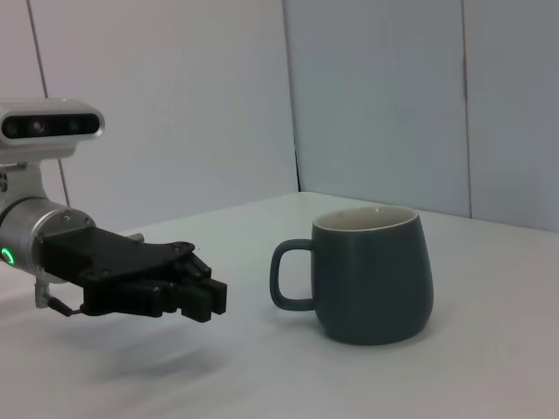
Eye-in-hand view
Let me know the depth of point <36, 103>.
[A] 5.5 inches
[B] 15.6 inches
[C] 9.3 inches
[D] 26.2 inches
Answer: B
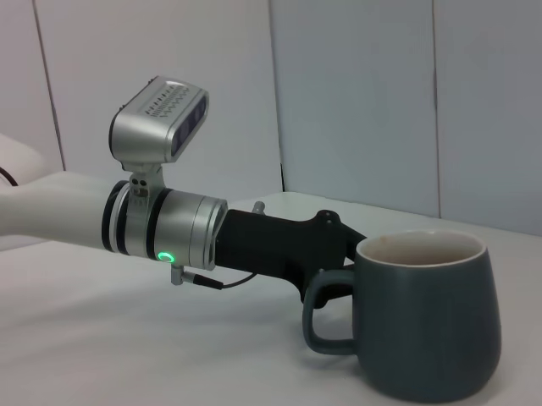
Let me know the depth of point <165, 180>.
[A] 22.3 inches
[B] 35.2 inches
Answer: B
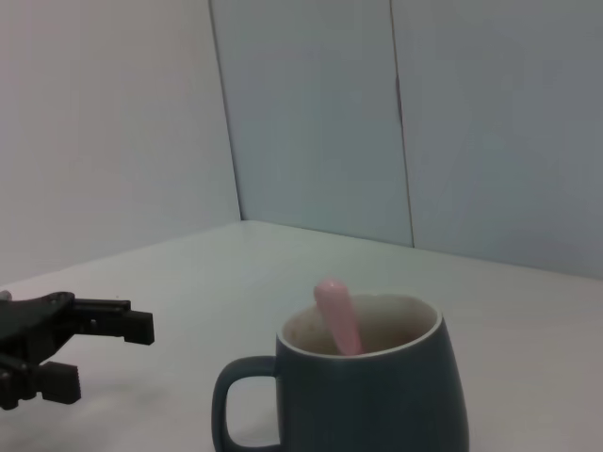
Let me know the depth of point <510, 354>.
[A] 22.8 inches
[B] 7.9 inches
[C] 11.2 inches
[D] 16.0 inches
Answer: D
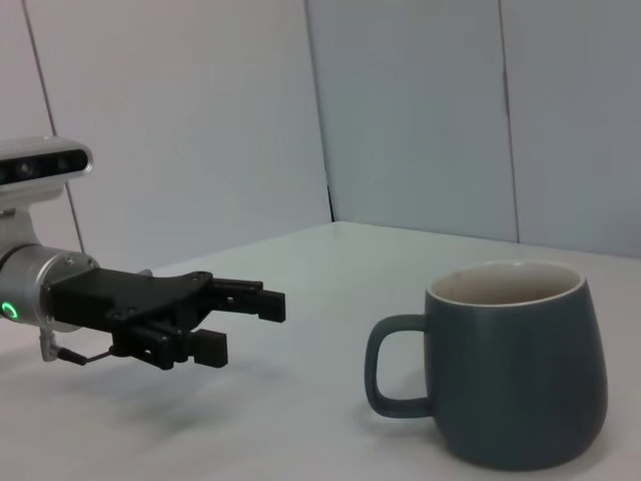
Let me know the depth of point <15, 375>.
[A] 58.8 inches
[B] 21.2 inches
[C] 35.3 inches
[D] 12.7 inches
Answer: B
